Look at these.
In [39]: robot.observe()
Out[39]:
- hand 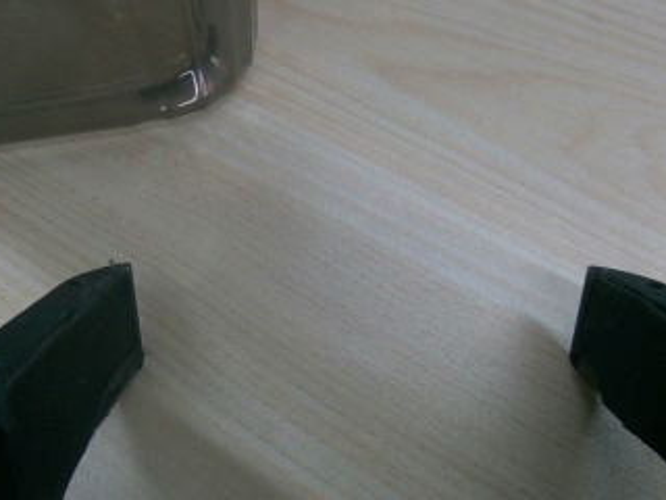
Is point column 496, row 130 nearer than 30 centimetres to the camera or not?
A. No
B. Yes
B
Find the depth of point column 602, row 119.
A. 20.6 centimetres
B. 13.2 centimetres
B
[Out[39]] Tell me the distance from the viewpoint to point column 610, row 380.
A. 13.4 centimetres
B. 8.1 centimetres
B
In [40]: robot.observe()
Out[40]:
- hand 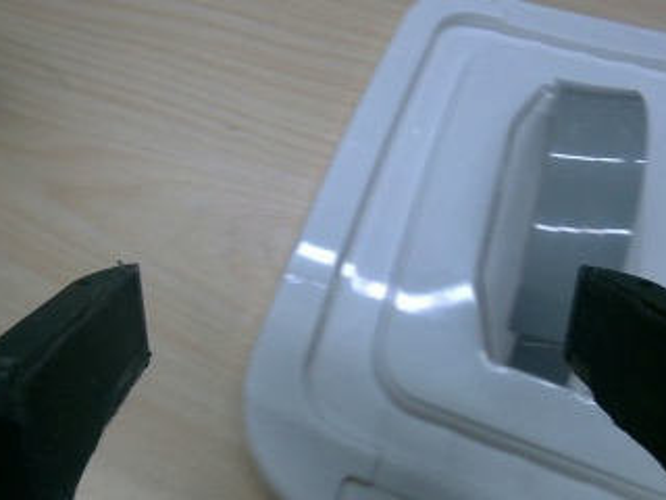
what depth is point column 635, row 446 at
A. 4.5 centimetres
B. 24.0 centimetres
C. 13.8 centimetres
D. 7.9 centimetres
C
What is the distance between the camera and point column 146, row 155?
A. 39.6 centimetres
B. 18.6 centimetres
B
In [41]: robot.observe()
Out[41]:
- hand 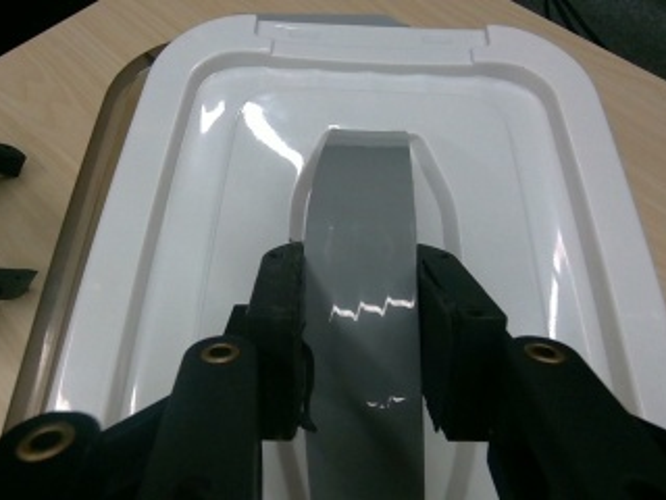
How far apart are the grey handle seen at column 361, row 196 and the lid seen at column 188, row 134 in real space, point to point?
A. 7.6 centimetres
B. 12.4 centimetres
B
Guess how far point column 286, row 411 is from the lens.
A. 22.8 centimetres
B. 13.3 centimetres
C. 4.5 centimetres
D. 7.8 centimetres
D
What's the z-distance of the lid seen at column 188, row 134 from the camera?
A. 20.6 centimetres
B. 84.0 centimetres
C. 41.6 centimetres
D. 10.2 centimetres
A
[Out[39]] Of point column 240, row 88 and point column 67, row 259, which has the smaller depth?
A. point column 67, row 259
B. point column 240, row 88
A
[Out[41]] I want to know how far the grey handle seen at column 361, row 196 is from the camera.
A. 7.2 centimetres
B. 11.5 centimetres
B
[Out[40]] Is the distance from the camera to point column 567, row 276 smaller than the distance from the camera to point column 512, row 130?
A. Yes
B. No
A
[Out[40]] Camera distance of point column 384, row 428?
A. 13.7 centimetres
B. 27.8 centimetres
A
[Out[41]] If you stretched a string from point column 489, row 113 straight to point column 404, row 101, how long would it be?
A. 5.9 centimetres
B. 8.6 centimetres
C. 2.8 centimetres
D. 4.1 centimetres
D
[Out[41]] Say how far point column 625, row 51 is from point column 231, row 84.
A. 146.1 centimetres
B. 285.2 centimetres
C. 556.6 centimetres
A
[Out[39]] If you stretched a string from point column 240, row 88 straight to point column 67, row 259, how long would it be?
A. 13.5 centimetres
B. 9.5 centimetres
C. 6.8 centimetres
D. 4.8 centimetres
C
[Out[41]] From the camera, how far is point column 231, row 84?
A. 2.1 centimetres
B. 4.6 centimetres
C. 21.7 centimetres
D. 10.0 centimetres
C
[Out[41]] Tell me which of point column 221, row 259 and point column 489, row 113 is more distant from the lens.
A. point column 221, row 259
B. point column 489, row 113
B
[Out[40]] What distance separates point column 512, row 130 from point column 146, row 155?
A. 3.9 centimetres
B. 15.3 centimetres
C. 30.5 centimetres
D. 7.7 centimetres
B
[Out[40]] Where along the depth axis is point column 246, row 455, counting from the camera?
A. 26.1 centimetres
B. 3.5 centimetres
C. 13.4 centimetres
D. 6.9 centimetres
C
